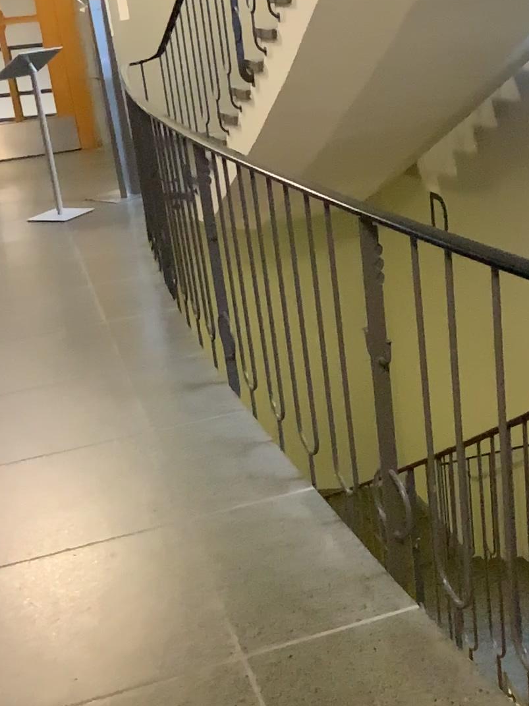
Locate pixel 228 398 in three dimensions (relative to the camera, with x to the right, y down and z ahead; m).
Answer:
(-0.12, 0.16, 3.70)

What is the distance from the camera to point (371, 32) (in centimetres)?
467

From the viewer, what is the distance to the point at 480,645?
11.6 ft

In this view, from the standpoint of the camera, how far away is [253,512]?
293 cm

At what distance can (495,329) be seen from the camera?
1950 mm

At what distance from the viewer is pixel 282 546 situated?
274 cm

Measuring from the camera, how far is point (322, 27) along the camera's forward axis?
4688 mm

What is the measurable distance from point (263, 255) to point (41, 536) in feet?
3.31

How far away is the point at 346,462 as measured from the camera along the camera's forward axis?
2.74 m

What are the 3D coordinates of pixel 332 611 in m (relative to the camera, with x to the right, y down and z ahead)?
(0.16, 0.60, 2.44)

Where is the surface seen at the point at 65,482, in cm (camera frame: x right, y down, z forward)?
(-61, 40, 327)

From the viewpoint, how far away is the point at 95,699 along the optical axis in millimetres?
2240

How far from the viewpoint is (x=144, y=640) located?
2426mm
